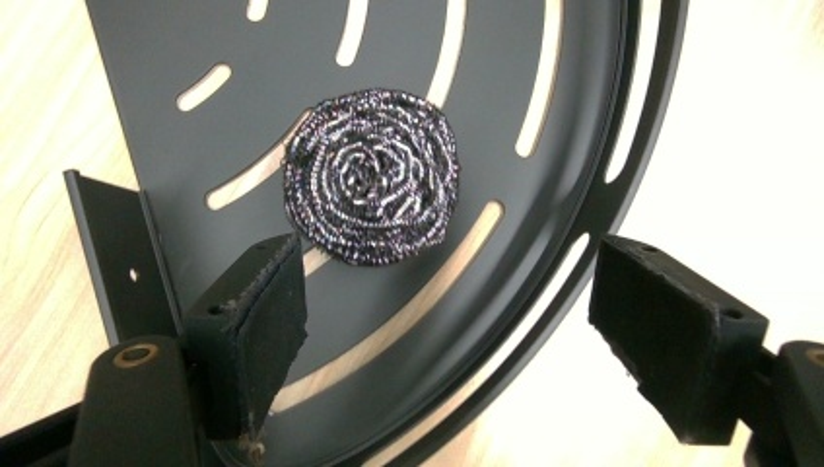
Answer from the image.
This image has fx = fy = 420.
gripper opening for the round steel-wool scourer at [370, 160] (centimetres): 5.4
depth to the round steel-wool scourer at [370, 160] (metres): 0.126
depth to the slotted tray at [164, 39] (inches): 6.6
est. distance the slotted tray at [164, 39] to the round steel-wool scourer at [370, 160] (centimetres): 11.2
